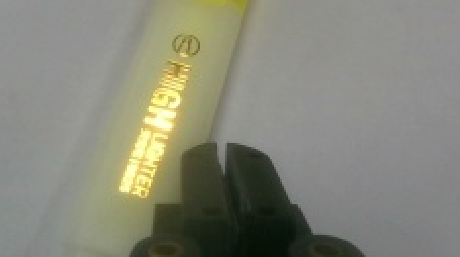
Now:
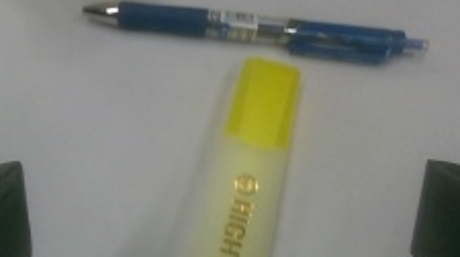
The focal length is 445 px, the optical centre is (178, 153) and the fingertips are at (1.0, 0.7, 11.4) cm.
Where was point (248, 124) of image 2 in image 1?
out of view
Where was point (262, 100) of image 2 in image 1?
out of view
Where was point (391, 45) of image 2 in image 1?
out of view
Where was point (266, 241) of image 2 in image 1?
[206, 114]
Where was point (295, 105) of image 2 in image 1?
out of view
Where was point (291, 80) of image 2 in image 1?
out of view
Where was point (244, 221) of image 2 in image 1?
[178, 87]
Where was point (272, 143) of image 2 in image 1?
out of view
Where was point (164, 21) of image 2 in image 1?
out of view
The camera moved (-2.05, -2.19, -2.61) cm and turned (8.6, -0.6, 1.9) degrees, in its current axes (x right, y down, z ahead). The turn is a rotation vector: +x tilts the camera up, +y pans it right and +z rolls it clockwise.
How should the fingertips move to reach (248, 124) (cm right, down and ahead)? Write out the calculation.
Match in image 1: out of view, so can't triangulate
Depth by eye ~ 16.1 cm
Right of the camera = (x - centre x) * depth / focal length = (248 - 178) * 16.1 / 445 = 2.5 cm
Down from the camera = (y - centre y) * depth / focal length = (124 - 153) * 16.1 / 445 = -1.0 cm
Offset = (right, down, depth) - fingertips = (2.5, -1.0, 16.1) - (1.0, 0.7, 11.4) = (1.5, -1.7, 4.7) cm
If I closed now, would that point be between the fingertips? no
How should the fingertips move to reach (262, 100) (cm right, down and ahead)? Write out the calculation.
Match in image 1: out of view, so can't triangulate
Depth by eye ~ 16.7 cm
Right of the camera = (x - centre x) * depth / focal length = (262 - 178) * 16.7 / 445 = 3.2 cm
Down from the camera = (y - centre y) * depth / focal length = (100 - 153) * 16.7 / 445 = -2.0 cm
Offset = (right, down, depth) - fingertips = (3.2, -2.0, 16.7) - (1.0, 0.7, 11.4) = (2.2, -2.7, 5.3) cm
If I closed now, would that point be between the fingertips? no
